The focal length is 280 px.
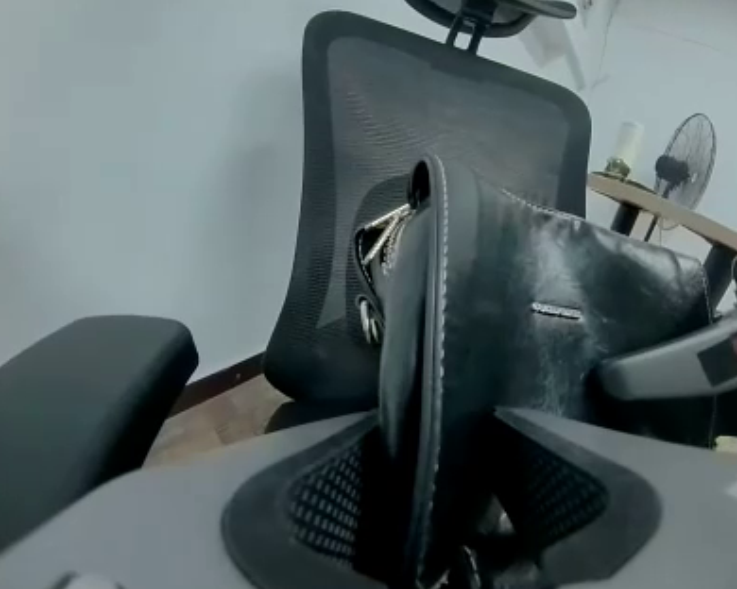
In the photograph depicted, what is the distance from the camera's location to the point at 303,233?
0.325 meters

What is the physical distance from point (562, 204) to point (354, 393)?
424 millimetres

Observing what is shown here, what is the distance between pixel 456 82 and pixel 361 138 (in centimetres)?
20.8

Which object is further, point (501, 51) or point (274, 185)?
point (501, 51)

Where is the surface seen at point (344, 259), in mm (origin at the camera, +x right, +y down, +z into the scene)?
(-28, -40, 329)

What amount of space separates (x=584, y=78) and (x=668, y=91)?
0.634 meters

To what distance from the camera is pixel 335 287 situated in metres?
0.328

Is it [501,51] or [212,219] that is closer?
[212,219]

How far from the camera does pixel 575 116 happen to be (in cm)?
38.0

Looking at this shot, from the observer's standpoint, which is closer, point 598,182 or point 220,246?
point 598,182

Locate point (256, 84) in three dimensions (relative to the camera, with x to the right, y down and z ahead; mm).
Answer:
(-230, -388, 463)

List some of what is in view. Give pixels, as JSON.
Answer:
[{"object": "bag", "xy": [584, 293]}]

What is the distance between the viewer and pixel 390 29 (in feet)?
1.170

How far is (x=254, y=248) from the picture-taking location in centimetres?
64.2

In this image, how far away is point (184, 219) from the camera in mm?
512

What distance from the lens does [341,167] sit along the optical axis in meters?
0.341

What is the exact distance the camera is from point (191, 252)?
1.808 feet

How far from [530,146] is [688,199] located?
1772 mm
